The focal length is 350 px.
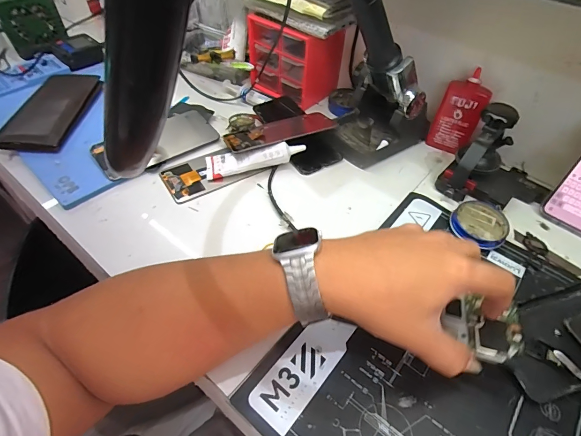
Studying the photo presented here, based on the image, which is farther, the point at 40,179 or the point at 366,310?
the point at 40,179

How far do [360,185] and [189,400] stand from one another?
88.3 cm

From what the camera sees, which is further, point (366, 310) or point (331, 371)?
point (331, 371)

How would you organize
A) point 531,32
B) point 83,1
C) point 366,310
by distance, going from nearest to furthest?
point 366,310, point 531,32, point 83,1

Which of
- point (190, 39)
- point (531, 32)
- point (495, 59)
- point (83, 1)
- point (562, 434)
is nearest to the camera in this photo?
point (562, 434)

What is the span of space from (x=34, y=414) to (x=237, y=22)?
653mm

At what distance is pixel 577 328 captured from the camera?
340 millimetres

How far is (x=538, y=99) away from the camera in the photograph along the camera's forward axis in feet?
1.472

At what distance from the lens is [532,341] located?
334 mm

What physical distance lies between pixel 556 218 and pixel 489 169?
101 millimetres

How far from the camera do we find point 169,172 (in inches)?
19.19

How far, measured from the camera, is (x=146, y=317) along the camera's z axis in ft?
0.911

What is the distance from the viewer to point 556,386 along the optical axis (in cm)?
31.2

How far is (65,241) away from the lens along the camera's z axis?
1.788 ft

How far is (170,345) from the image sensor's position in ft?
0.915

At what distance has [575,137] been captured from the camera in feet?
1.463

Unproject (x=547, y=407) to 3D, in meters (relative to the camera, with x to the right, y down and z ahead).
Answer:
(0.222, 0.164, 0.305)

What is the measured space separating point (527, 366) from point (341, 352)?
0.548 ft

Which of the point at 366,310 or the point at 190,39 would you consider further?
the point at 190,39

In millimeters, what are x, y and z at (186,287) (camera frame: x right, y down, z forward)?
(-81, 54, 276)

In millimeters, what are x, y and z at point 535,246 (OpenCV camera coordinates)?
(291, 33, 420)

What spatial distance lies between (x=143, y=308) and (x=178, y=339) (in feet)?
0.122

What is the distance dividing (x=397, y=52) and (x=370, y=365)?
36.0 centimetres
